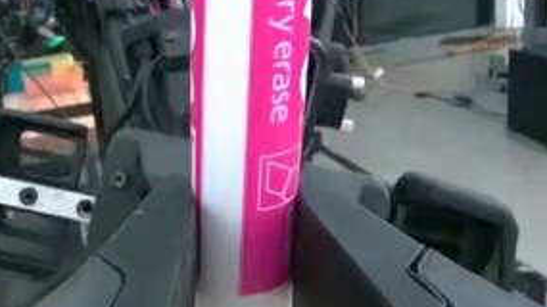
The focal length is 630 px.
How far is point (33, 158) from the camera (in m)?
0.226
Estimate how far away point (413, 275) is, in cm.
6.8
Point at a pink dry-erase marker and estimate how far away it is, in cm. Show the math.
Position in the image: (252, 47)
Endpoints: (190, 68), (306, 71)
Size in the image = √((306 − 190)² + (71 − 68)²) = 116 px
Real size ≈ 1.5 cm
Distance from the camera = focal length × real size ÷ size in the image = 630 × 1.5 ÷ 116 = 8.1 cm
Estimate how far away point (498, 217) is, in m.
0.209
